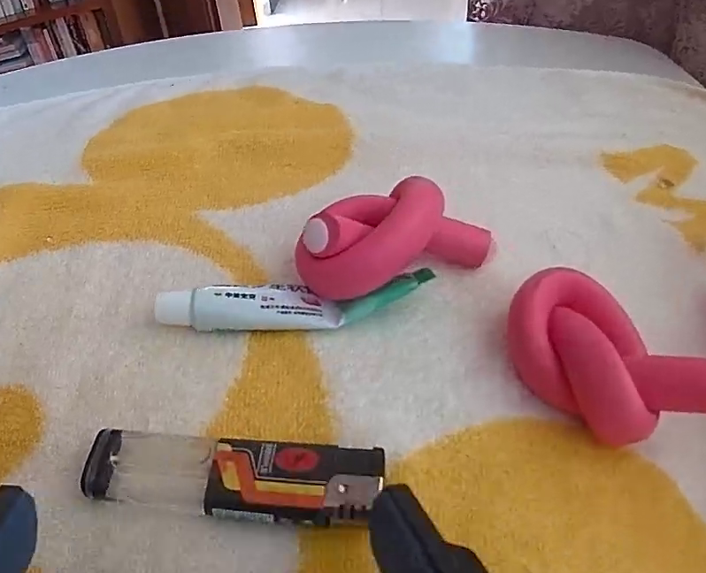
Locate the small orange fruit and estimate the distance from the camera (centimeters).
This photo doesn't show any small orange fruit.

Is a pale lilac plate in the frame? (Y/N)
N

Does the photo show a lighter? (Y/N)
Y

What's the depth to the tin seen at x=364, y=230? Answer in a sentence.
I can't spot any tin.

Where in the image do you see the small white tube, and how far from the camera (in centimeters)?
x=249, y=309, 17.2 cm

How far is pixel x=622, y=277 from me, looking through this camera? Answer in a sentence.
That's 20.0 cm.

